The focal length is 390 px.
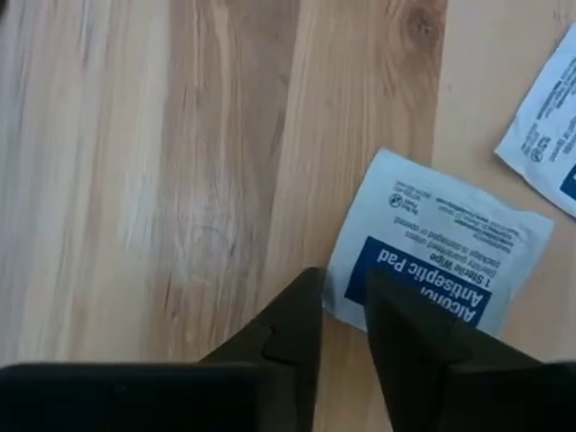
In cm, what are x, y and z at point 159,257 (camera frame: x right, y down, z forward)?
(-3.3, 1.1, 10.2)

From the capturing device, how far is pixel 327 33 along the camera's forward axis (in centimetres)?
9.9

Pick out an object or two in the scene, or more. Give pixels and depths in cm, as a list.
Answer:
- antiseptic pad packet [439, 258]: 9.7 cm

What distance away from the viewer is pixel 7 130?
4.11 inches

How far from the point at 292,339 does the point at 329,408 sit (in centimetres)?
4.5

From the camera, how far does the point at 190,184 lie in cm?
10.1

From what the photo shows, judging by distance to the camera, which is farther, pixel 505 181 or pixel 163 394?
pixel 505 181

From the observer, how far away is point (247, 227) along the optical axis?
0.100 m

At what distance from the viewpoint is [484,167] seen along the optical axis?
0.316 feet

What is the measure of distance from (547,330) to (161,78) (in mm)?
118

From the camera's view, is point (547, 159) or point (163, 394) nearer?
point (163, 394)

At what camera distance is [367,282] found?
0.096 m

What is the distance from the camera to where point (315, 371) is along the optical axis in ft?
0.261

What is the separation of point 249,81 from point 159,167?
32 millimetres

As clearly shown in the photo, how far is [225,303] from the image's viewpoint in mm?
100

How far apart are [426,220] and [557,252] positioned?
0.035 metres

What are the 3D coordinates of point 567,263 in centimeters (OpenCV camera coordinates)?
(7.1, 1.2, 9.5)
